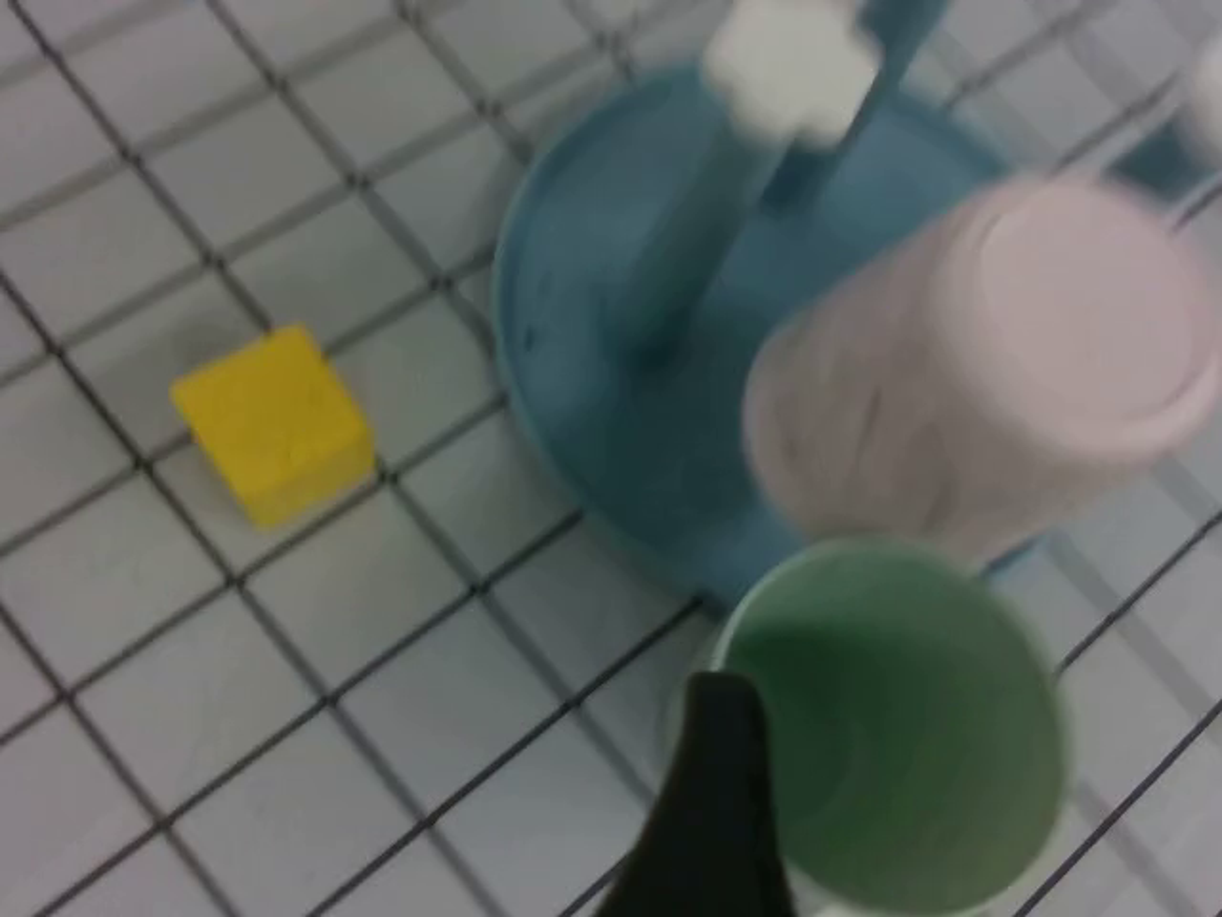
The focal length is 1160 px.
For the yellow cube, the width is 40 mm.
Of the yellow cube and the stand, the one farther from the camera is the stand.
